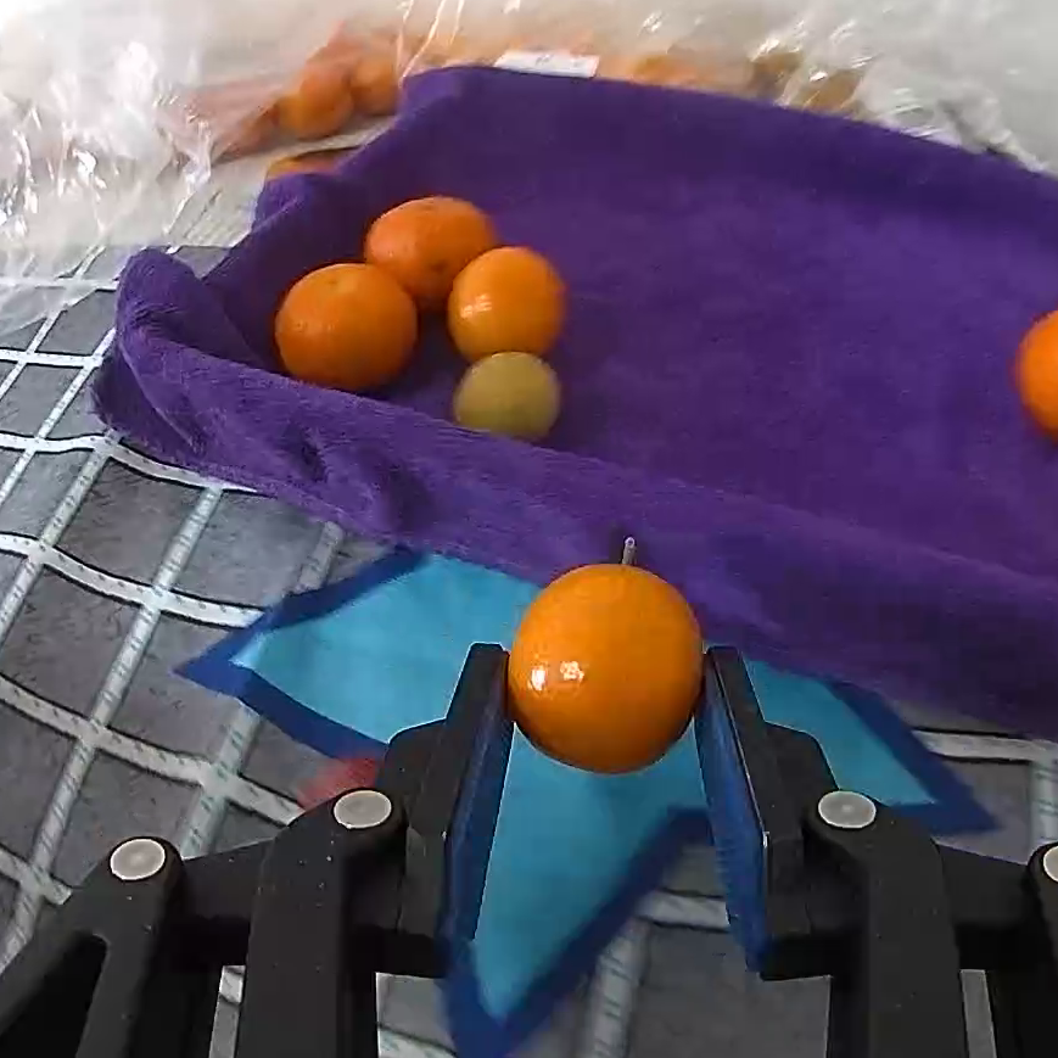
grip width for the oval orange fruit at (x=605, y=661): 2.9 cm.
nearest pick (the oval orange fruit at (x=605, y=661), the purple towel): The oval orange fruit.
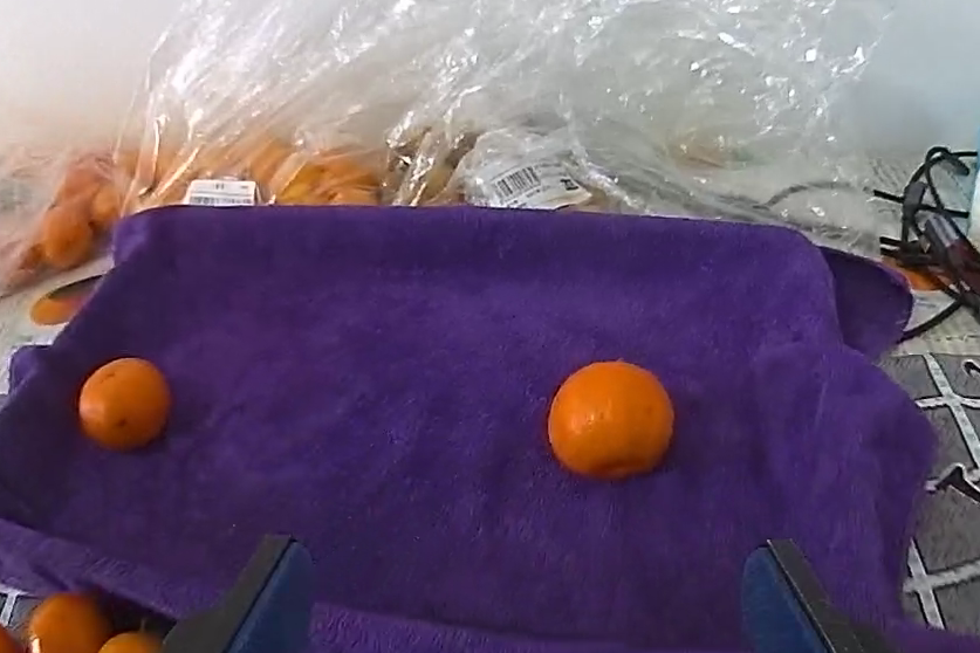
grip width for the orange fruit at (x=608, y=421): 4.1 cm.
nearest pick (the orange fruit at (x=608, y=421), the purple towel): The orange fruit.
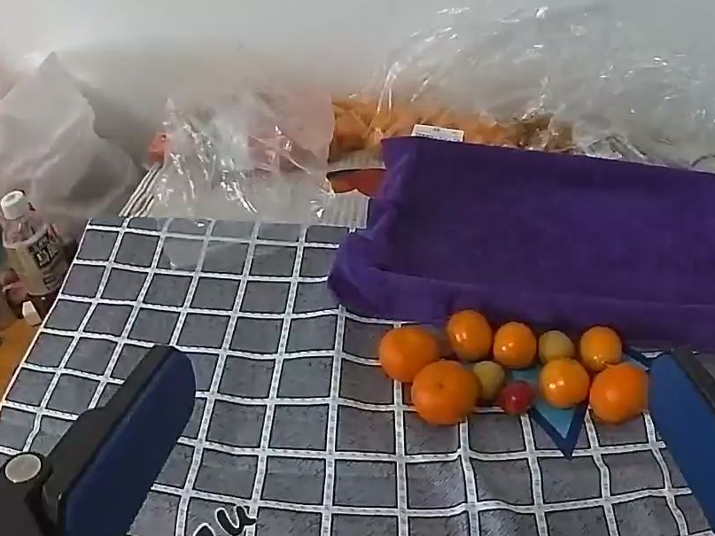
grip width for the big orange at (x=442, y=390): 4.2 cm.
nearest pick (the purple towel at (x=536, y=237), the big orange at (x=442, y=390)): The big orange.
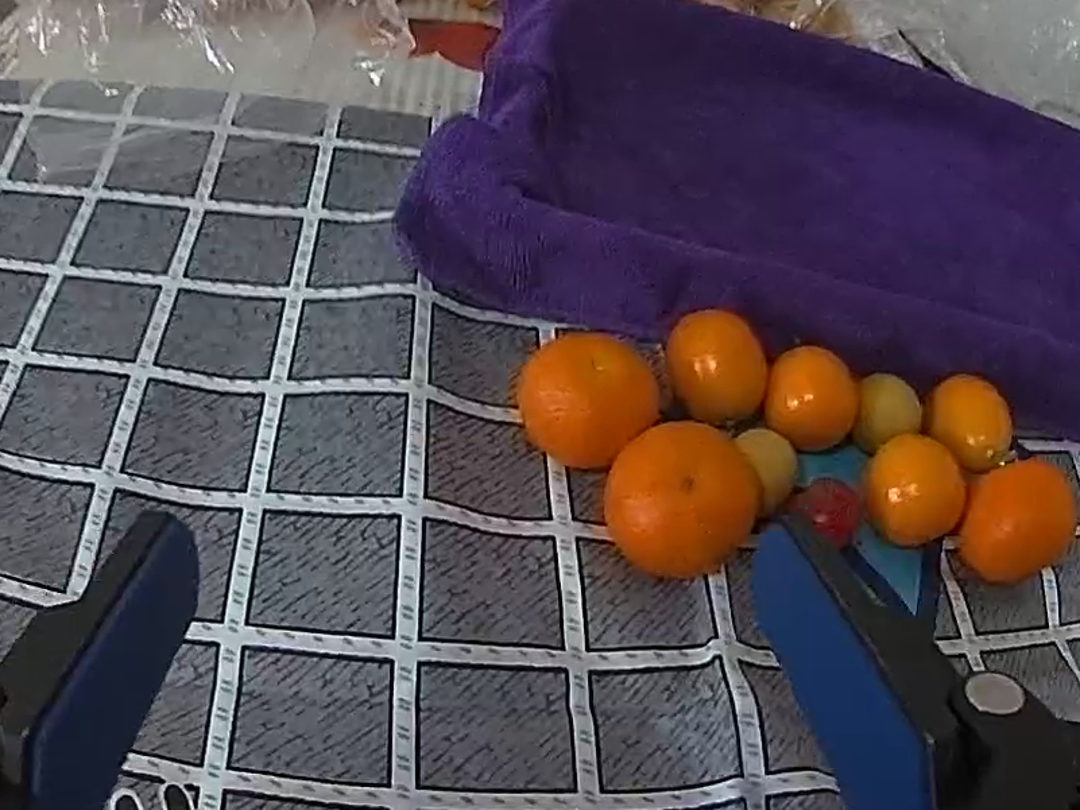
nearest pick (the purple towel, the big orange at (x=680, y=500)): The big orange.
